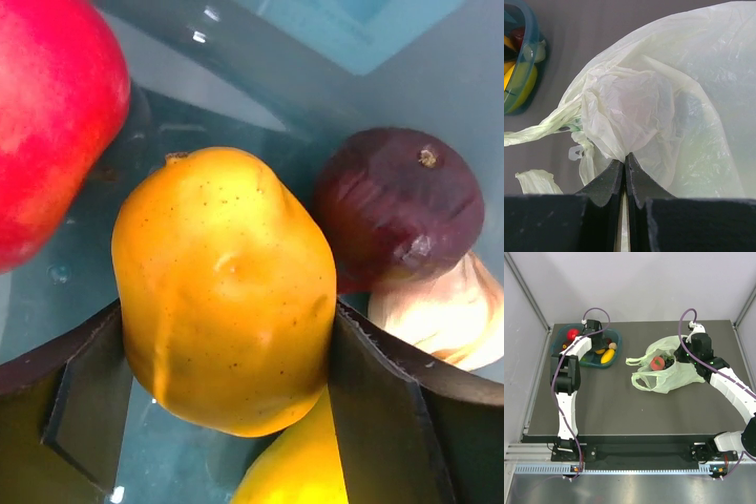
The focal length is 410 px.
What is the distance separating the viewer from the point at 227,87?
0.145 meters

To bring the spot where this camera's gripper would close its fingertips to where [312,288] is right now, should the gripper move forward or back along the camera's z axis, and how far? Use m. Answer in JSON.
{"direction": "back", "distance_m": 0.045}

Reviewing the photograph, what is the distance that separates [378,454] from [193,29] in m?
0.136

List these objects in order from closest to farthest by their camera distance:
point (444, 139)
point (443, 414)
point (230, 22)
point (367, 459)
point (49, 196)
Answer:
point (443, 414)
point (367, 459)
point (49, 196)
point (230, 22)
point (444, 139)

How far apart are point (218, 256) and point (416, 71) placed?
0.116 metres

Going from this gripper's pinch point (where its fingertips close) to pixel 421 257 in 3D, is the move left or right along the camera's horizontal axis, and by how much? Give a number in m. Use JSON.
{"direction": "right", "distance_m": 0.058}

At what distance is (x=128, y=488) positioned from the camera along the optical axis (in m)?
0.092

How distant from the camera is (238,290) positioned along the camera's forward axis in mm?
96

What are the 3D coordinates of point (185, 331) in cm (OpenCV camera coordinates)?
(-1.6, 1.9, 9.8)

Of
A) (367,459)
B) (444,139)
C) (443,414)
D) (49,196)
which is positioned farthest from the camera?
(444,139)

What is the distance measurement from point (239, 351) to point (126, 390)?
0.027 m

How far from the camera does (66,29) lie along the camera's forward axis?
0.081 metres

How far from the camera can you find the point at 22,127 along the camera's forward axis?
76mm

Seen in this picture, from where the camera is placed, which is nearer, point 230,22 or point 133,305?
point 133,305

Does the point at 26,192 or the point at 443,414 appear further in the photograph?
the point at 26,192

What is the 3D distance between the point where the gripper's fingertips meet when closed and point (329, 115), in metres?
0.080

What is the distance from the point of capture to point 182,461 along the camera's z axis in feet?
0.586

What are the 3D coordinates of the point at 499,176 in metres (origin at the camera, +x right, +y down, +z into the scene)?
(0.101, -0.031, 0.173)

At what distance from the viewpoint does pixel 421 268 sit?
0.412 feet

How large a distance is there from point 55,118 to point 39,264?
0.086m

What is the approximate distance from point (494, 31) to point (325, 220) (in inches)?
4.16

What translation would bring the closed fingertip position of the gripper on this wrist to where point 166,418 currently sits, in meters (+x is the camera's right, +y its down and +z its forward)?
(-0.028, 0.051, 0.023)

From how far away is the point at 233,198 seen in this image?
97mm

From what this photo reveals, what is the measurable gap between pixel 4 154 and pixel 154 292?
43 mm

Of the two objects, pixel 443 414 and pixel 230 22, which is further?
pixel 230 22

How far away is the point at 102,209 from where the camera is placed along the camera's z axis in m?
0.148

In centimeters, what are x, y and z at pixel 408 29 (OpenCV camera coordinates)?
(5.8, -8.2, 15.3)
